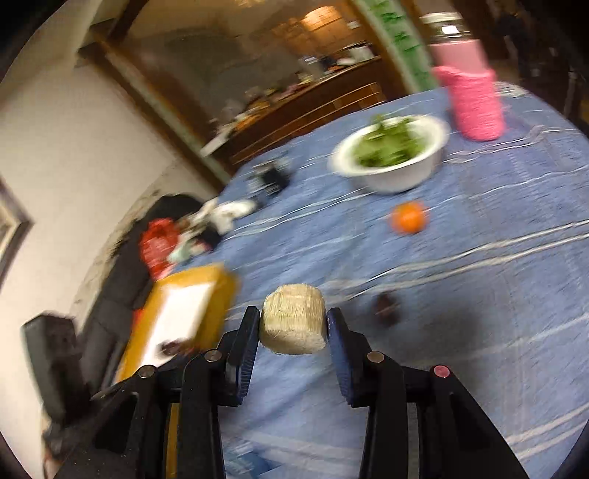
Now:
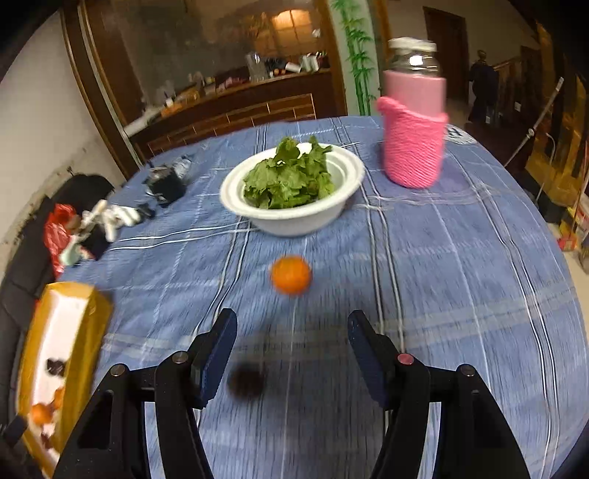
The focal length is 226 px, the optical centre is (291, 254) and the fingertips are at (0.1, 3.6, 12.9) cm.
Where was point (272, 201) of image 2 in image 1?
[379, 165]
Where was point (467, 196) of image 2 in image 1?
[530, 139]
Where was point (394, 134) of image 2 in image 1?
[457, 96]
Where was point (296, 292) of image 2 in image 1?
[415, 229]
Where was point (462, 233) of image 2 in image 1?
[533, 170]
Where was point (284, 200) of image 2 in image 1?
[388, 163]
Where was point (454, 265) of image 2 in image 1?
[532, 196]
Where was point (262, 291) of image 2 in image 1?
[384, 237]
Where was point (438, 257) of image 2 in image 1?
[519, 191]
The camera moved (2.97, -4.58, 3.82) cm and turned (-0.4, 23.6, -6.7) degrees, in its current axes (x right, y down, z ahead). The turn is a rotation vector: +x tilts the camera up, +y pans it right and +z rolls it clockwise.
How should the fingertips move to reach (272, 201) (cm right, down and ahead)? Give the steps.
Same point in image 1: (379, 165)
Lens distortion: too large to triangulate
Depth ~ 22.3 cm
Right of the camera = (x - centre x) * depth / focal length = (272 - 291) * 22.3 / 226 = -1.9 cm
Down from the camera = (y - centre y) * depth / focal length = (201 - 254) * 22.3 / 226 = -5.2 cm
From the fingertips = (right, down, depth) - fingertips = (-1.9, -5.2, 22.3) - (0.1, 3.6, 12.9) = (-2.0, -8.8, 9.4) cm
Between the fingers? no
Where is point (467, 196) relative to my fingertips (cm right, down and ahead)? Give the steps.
Same point in image 1: (530, 139)
Lens distortion: too large to triangulate
Depth ~ 21.3 cm
Right of the camera ~ 22.2 cm
Down from the camera ~ -7.3 cm
From the fingertips = (right, down, depth) - fingertips = (22.2, -7.3, 21.3) - (0.1, 3.6, 12.9) = (22.1, -10.9, 8.4) cm
Between the fingers? no
